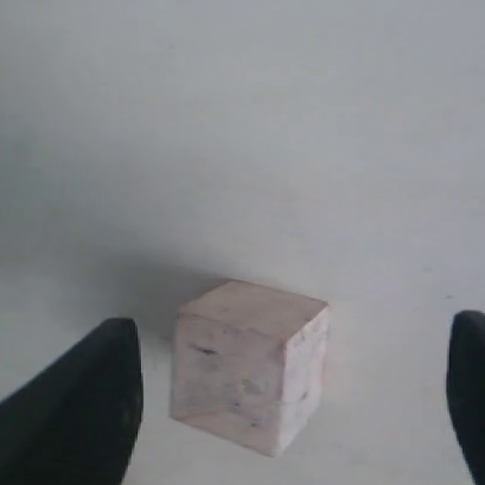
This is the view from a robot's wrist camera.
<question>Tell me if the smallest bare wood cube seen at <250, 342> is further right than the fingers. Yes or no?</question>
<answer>no</answer>
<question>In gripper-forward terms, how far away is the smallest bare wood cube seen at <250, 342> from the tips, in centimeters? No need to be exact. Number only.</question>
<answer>5</answer>
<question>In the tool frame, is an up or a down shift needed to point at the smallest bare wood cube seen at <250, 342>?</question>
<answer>down</answer>
